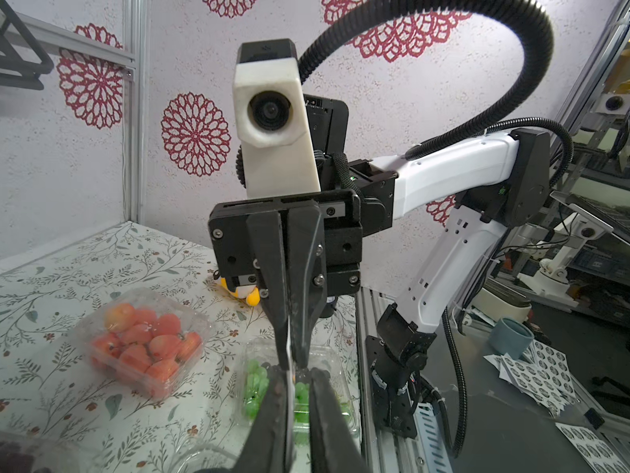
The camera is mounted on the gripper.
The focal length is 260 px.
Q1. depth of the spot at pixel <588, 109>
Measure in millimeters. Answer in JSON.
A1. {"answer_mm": 570}

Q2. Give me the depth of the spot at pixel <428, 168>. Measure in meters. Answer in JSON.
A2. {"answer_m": 0.285}

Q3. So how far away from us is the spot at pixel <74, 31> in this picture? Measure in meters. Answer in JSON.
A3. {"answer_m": 0.513}

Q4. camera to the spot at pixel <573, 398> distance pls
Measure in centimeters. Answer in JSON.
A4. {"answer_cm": 63.1}

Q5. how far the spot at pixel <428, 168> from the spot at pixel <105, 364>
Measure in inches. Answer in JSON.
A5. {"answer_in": 18.7}

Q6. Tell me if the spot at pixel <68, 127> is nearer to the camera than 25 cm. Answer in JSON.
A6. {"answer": false}

